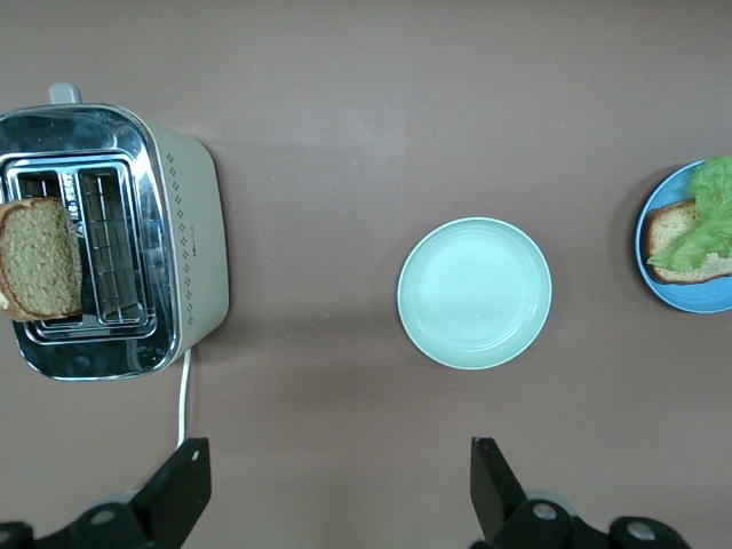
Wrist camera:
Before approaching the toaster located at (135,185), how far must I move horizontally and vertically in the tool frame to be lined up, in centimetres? 19.5 cm left, 12.4 cm up
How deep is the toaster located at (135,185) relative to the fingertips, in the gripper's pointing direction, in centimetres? Around 23.3 cm
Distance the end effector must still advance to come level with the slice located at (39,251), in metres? Around 0.223 m
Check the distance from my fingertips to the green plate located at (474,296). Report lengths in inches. Around 17.6 in
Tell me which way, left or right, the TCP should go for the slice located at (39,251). Left
